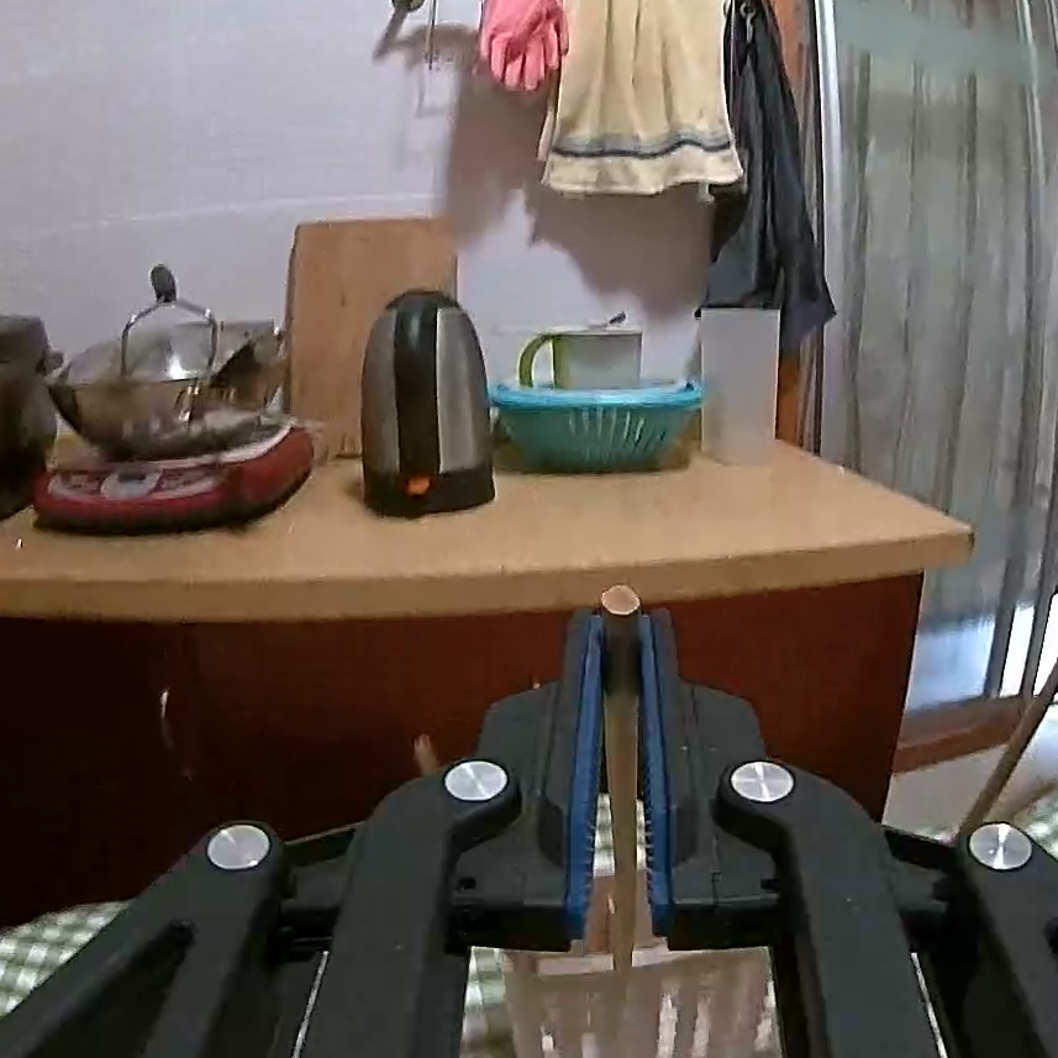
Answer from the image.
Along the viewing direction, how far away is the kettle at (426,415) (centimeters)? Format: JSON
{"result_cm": 76.2}
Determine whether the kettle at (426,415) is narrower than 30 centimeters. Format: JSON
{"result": true}
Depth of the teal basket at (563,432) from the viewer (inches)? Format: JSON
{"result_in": 37.4}
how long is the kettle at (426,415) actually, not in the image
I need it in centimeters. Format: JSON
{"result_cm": 23.1}
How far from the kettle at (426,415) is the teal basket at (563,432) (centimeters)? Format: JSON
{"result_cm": 22.8}
